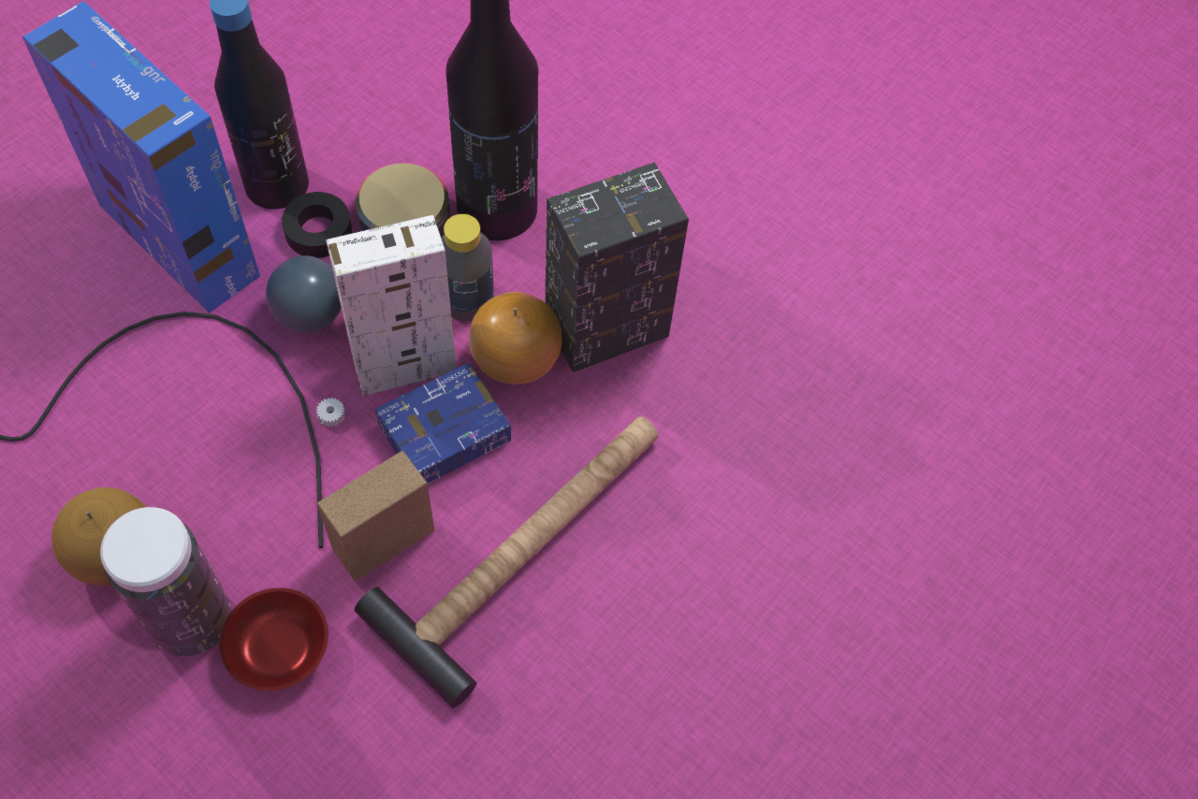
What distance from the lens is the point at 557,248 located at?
3.540ft

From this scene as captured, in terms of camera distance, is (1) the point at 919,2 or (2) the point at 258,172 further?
(1) the point at 919,2

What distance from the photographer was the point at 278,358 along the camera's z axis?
1172mm

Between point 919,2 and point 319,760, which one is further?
point 919,2

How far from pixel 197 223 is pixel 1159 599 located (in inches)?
33.33

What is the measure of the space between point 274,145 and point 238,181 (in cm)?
10.5

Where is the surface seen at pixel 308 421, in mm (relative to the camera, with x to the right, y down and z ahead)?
(-247, 19, 1143)

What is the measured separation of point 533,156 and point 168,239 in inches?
12.46

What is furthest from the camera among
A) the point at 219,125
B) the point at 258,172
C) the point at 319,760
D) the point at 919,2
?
the point at 919,2

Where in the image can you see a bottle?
(467, 266)

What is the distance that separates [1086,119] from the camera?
1.352 meters

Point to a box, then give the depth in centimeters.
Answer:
(614,264), 105.9 centimeters

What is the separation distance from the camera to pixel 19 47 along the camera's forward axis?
1.336 metres

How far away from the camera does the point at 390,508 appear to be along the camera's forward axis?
3.332ft

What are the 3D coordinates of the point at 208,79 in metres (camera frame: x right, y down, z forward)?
(-0.386, -0.316, 1.326)

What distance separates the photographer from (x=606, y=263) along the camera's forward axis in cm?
105.2

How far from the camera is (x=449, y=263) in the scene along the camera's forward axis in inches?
44.72

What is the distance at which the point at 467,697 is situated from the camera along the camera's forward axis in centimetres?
103.7

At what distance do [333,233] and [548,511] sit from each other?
0.340 m
